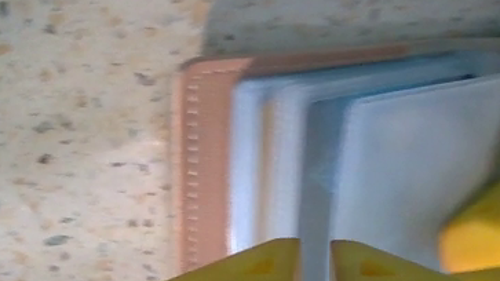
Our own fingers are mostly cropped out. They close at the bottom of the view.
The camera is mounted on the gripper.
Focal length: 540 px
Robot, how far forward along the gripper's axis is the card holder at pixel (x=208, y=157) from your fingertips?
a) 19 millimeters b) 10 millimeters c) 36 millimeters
c

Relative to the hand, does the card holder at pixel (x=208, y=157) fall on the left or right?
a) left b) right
a

